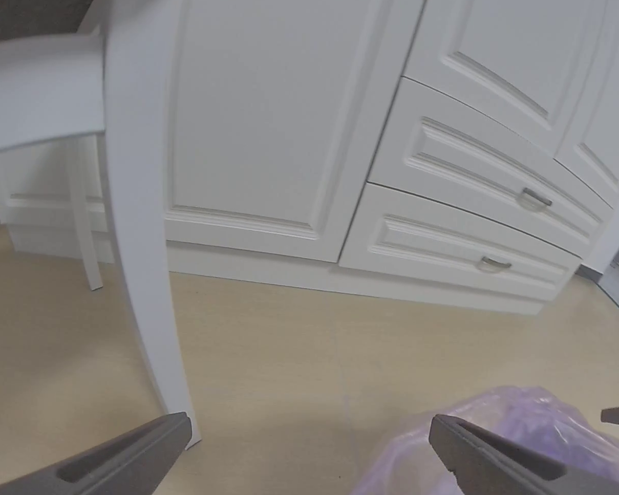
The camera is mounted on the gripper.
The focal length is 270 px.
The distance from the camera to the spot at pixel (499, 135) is 0.42 metres.
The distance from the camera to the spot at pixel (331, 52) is 0.35 metres.
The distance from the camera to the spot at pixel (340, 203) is 0.48 metres.
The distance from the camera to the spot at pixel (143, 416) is 0.27 metres.
